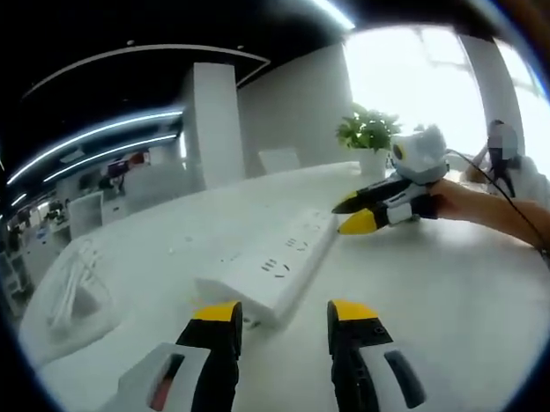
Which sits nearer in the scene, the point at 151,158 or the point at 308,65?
the point at 308,65

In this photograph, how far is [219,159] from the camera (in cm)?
262.6

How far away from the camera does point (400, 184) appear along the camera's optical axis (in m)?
0.229

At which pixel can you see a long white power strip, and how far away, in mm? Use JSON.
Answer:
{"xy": [272, 264], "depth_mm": 145}

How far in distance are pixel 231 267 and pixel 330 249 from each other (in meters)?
0.125

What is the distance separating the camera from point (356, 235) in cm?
23.8

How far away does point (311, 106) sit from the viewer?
226.6 cm

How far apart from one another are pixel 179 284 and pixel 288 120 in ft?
9.059

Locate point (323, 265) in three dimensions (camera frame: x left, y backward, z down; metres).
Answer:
(-0.051, -0.185, 0.062)

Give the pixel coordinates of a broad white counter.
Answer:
[449,295]

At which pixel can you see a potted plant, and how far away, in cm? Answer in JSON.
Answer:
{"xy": [369, 136], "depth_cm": 72.0}

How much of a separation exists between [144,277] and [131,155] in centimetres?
421.8

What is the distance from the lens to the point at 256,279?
0.421 feet

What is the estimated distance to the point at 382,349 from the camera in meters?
0.050

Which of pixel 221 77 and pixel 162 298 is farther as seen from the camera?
pixel 221 77

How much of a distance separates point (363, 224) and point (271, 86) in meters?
3.032

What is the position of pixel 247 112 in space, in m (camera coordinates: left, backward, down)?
(0.500, -3.009, -1.679)

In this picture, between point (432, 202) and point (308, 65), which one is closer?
point (432, 202)

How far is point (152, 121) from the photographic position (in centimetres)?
301.1

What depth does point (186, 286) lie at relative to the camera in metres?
0.168
